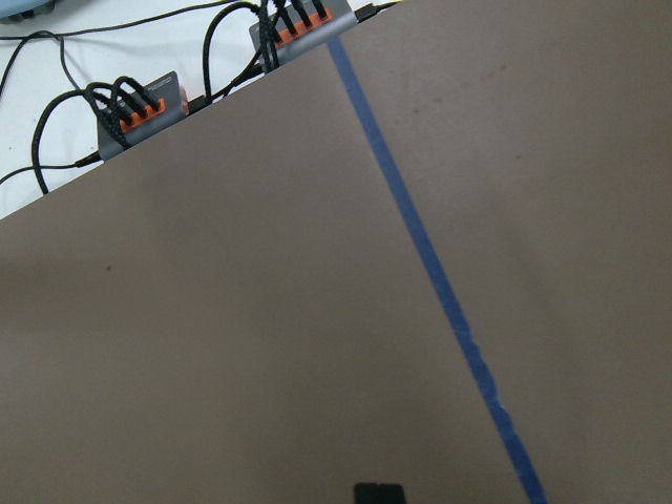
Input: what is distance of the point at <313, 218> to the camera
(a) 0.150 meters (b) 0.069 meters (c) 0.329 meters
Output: (c)
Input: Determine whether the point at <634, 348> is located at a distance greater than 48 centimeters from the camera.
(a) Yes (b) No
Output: (b)
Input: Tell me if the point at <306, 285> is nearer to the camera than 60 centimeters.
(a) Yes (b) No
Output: (a)
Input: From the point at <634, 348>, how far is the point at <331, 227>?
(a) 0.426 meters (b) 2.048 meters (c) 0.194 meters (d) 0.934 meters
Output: (c)
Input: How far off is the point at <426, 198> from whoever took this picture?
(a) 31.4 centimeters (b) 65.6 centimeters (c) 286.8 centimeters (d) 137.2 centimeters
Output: (a)
